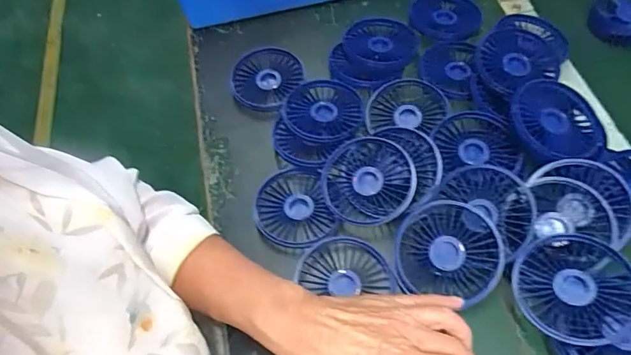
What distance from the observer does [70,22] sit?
173.2 centimetres

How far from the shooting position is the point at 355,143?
1.514 feet

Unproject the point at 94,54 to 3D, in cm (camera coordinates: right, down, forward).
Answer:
(-81.5, -45.2, 167.9)

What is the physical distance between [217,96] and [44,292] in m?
0.375

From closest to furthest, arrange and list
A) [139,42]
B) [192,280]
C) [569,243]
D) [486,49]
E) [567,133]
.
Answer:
[192,280], [569,243], [567,133], [486,49], [139,42]

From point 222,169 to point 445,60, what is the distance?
28.4 centimetres

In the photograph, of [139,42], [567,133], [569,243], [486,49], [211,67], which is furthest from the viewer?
[139,42]

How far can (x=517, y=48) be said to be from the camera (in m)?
0.500

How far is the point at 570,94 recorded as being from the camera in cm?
45.1

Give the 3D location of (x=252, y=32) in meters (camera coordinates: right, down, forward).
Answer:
(-0.082, -0.188, 0.591)

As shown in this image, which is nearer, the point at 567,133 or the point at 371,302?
the point at 371,302

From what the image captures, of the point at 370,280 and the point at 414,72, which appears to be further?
the point at 414,72

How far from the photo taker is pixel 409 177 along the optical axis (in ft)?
1.409

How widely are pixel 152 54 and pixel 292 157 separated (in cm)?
139.8

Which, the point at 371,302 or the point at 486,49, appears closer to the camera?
the point at 371,302

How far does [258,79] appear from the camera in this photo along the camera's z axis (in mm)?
540

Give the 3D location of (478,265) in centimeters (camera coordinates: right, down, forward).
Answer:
(14.0, 7.6, 39.1)

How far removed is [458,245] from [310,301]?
0.141 meters

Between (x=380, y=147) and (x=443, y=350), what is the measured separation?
0.659 feet

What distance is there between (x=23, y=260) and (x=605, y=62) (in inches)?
35.16

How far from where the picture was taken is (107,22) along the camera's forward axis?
1.700 m

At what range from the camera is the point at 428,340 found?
1.099ft

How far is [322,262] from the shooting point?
42.3cm
